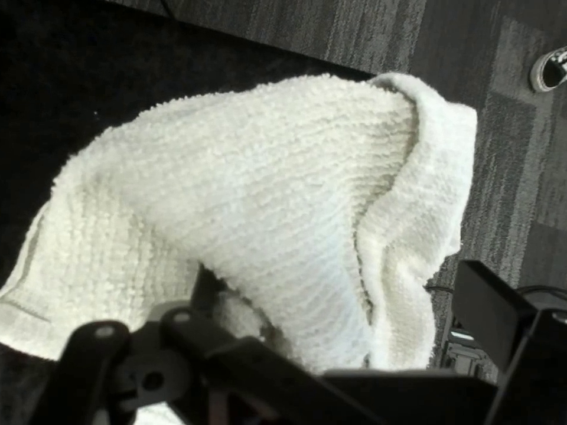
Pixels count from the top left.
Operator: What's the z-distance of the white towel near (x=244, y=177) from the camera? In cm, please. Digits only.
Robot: 13.7
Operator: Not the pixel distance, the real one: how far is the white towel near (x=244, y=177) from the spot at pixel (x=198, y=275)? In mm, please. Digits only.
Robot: 35
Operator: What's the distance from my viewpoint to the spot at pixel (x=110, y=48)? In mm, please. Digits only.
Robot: 197
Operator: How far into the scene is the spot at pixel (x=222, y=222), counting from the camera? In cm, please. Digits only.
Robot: 13.2
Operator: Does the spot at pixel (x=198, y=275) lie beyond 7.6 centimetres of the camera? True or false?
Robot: True
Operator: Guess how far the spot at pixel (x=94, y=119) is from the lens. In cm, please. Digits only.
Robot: 19.6
